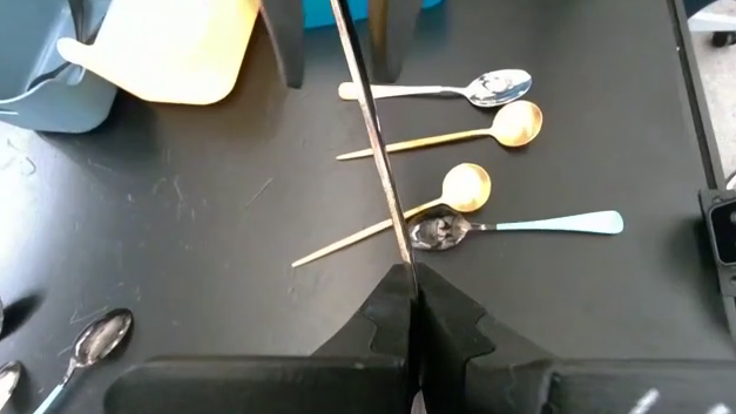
> Find the depth of pixel [216, 146]. Use mm.
Roughly 372mm.
> Find the depth of pixel [370, 389]. Use mm.
Roughly 35mm.
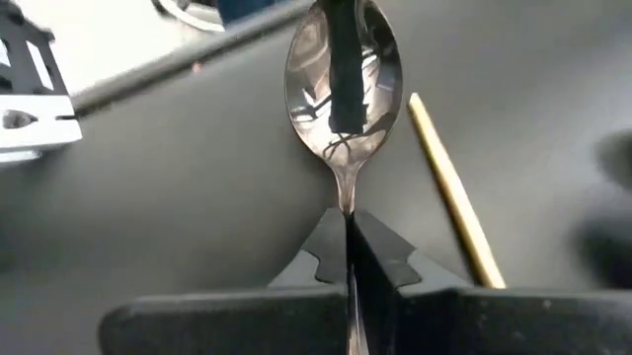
> Find the depth of pixel [621, 141]. Use mm.
Roughly 134mm.
> Find the depth of pixel [479, 227]. Use mm.
Roughly 123mm.
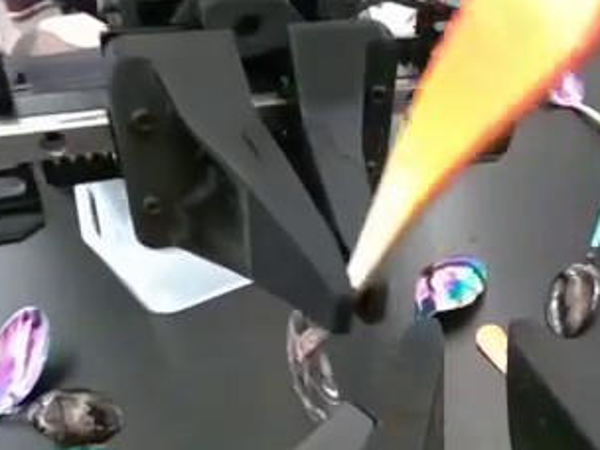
> Find the depth of pixel [265, 413]. Use mm.
Roughly 400mm.
> Find the depth of pixel [514, 204]. Use mm.
Roughly 481mm.
